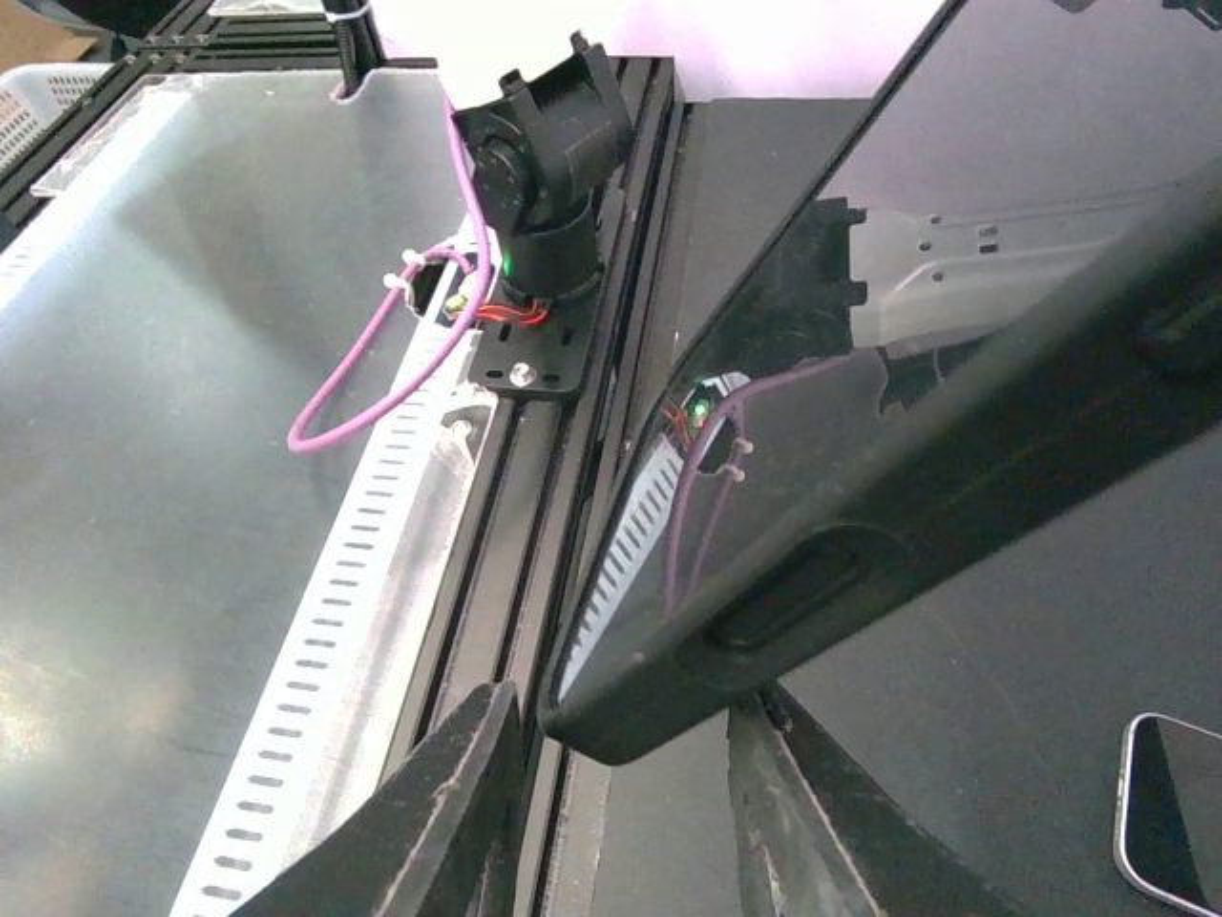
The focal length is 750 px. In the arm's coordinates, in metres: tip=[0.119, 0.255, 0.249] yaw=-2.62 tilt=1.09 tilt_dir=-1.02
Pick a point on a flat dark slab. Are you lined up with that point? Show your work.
Flat dark slab: pixel (1169, 807)
Where the gripper would land if lowered vertically: (625, 721)
Gap right in the image ≈ 0.203 m
Gap up in the image ≈ 0.036 m, ignoring height (the point only appears below the landing spot because of the viewpoint)
Image right, in the arm's axes = (cos(yaw), sin(yaw)) = (cos(-2.62), sin(-2.62)) = (-0.867, -0.498)
Image up, in the arm's axes = (-sin(yaw), cos(yaw)) = (0.498, -0.867)
Move = gap right * image right + gap up * image up = 0.203 * (-0.867, -0.498) + 0.036 * (0.498, -0.867) = (-0.158, -0.132) m
Target = tip + move = (0.119, 0.255) + (-0.158, -0.132) = (-0.039, 0.123) m
Distance to move = sqrt((-0.158)^2 + (-0.132)^2) = 0.206 m
Lined up (within 0.02 m)? 0.206 >= 0.02, so no
